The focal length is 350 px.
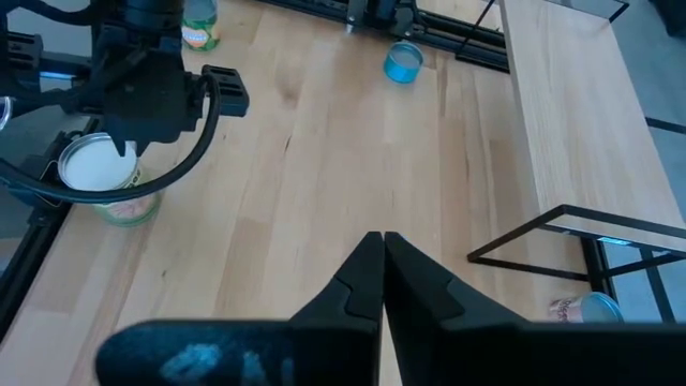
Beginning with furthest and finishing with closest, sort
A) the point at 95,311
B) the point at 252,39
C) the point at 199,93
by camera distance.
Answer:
the point at 252,39, the point at 95,311, the point at 199,93

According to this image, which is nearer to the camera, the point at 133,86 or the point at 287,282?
the point at 133,86

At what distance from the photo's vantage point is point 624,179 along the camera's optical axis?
41.5 cm

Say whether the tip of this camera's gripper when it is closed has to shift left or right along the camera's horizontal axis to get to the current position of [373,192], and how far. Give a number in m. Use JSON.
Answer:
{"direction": "right", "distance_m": 0.038}

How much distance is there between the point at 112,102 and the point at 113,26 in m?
0.050

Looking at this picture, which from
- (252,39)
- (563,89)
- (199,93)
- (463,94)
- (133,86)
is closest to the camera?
(133,86)

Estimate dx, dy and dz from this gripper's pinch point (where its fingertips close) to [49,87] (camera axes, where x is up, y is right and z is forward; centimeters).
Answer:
(9.2, -22.1, 13.7)

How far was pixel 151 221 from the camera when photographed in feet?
1.377

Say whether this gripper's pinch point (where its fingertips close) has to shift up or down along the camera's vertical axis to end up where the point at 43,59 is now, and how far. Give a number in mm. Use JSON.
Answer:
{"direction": "up", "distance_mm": 110}

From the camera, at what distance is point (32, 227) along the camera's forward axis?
1.257 feet

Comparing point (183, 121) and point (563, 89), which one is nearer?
point (183, 121)

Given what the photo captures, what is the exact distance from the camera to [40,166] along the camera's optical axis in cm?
36.2

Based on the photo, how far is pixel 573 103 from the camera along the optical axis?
457 mm

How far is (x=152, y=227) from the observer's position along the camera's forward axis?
41.7 centimetres

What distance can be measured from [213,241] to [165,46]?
24.8cm

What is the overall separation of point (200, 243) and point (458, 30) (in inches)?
24.41

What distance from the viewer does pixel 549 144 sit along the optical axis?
41.4 cm

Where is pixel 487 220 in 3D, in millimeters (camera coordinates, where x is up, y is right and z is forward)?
(-48, 225, 526)

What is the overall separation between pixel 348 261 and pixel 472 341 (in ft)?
0.130

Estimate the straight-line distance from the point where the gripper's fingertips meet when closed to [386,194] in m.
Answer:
0.402

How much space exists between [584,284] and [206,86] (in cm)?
58.0

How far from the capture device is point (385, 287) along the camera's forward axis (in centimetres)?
8.7

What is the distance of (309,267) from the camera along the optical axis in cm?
43.7

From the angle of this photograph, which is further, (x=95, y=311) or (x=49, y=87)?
(x=95, y=311)

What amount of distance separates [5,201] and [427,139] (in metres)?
0.568

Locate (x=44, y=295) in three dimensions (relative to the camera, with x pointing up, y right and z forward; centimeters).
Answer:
(-11.4, -31.7, 36.3)

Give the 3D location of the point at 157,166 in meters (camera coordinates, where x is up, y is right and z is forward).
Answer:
(0.030, -0.241, 0.450)
